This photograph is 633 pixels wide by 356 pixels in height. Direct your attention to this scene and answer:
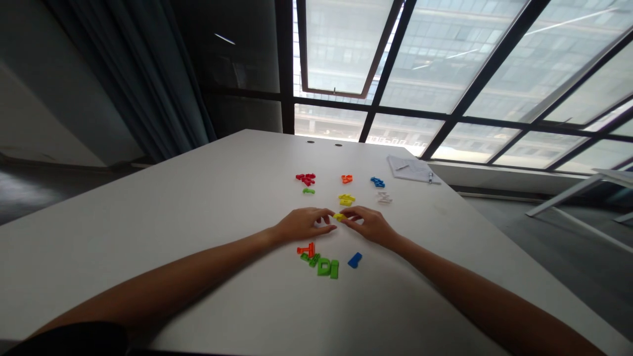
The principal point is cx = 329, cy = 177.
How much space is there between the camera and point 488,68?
1198mm

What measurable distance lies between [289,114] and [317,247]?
5.286 feet

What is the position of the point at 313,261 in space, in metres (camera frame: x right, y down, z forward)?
(-0.033, 0.231, 0.322)

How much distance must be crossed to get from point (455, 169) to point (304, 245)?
6.476ft

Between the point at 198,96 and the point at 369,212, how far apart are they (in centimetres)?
192.3

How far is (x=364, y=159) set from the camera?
0.899 metres

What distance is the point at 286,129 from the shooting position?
1696 mm

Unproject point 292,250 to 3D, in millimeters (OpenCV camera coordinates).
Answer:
(-79, 212, 336)

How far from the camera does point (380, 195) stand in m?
0.568

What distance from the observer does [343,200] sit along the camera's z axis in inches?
19.76

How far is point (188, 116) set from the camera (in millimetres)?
1423

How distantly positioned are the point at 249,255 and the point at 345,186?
1.391 feet

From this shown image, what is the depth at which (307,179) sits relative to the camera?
599 mm

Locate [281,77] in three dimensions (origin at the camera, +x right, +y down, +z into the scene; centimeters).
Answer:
(-40.8, -115.3, 133.1)

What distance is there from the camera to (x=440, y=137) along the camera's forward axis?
5.482ft

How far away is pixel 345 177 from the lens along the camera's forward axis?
0.656 meters
